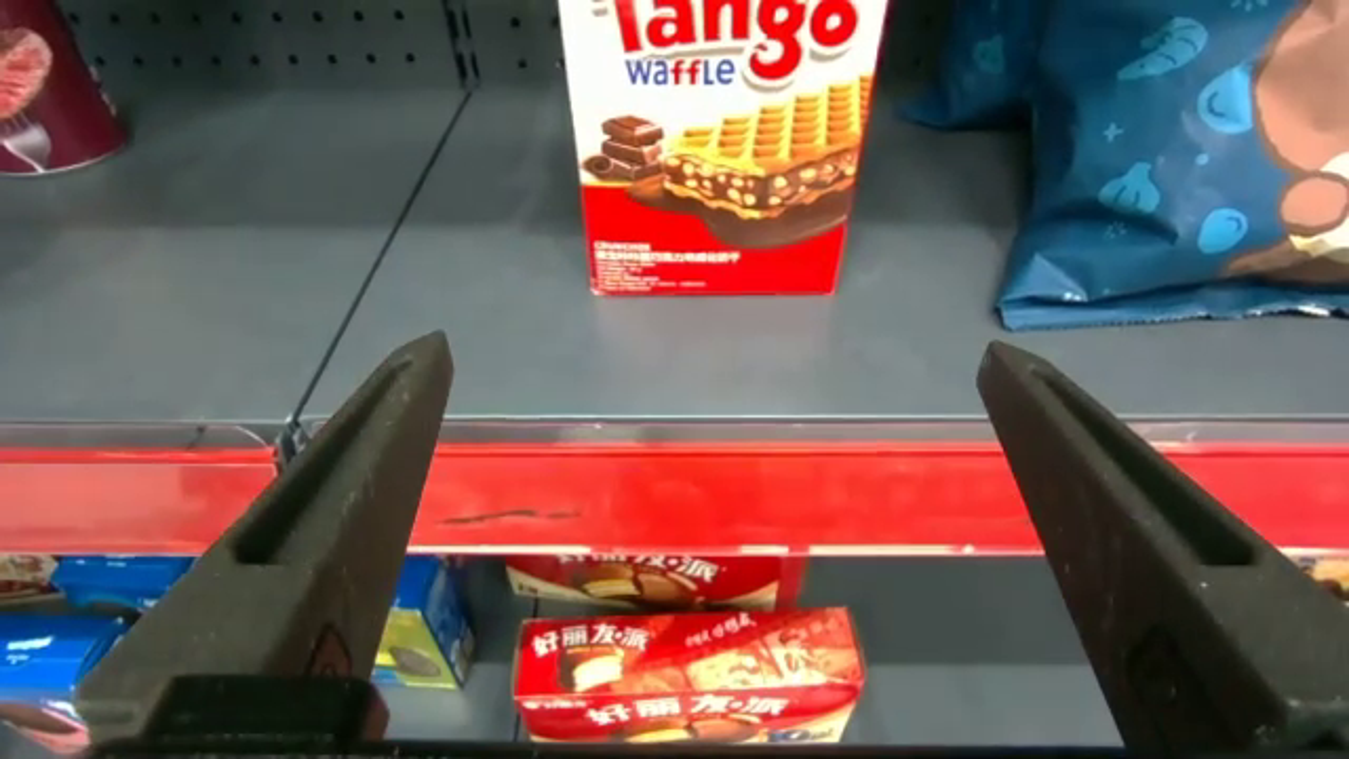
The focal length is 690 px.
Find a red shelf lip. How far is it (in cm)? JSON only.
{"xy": [686, 496], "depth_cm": 23.1}
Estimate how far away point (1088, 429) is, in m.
0.10
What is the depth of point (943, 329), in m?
0.27
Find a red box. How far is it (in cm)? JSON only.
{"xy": [724, 675], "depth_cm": 48.0}
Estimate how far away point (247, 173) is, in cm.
36.5
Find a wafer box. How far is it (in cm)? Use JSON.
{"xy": [719, 85], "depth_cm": 23.6}
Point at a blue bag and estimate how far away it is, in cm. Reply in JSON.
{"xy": [1187, 228], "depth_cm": 23.1}
